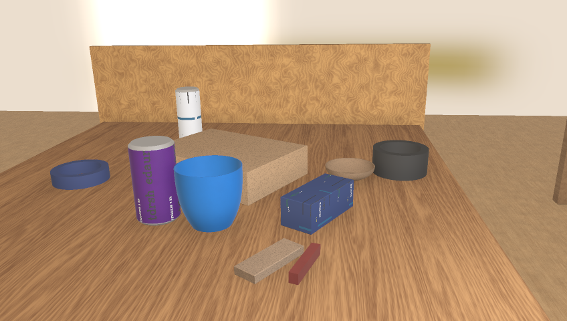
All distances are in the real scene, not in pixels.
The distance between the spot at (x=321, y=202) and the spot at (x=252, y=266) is 154 millimetres.
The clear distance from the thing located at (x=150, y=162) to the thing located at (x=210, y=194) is 6 millimetres.
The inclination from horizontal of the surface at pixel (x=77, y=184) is 90°.
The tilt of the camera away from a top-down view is 72°.
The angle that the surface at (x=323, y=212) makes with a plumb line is 0°.
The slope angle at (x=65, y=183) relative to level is 90°.
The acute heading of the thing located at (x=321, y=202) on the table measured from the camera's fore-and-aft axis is 37°.
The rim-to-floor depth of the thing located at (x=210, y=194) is 85 millimetres.
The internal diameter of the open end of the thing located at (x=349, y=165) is 87 millimetres.
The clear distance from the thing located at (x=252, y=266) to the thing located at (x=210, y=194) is 88 millimetres.
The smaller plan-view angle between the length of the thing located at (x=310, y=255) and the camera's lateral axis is 66°.
